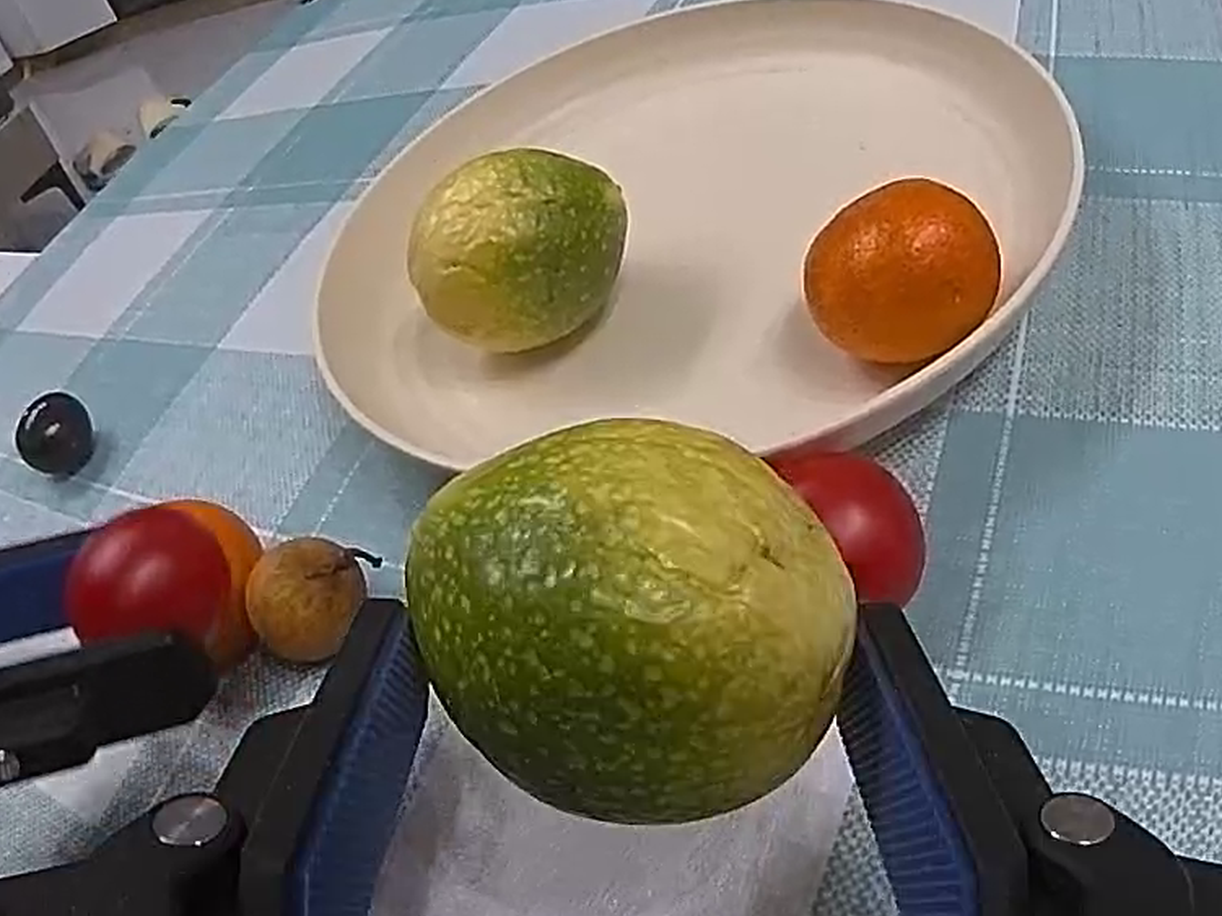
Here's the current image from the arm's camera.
1. Suppose a radar at the camera lens pinged once. Would the echo off the orange at 903,269 arrive after the echo off the green fruit at 632,614? Answer in JSON.
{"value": "yes"}
2. Suppose a laser rangefinder on the camera measures both. Which reflection returns later, the green fruit at 632,614 or the orange at 903,269? Answer in JSON.
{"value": "the orange"}
3. If arms enter from the left and right edges of the photo and the nearer arm always does the grasp, should the left arm take the orange at 903,269? Answer in JSON.
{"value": "no"}
4. Turning the picture a quarter turn counterclockwise, is the orange at 903,269 then below or above the green fruit at 632,614? Answer in JSON.
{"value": "above"}
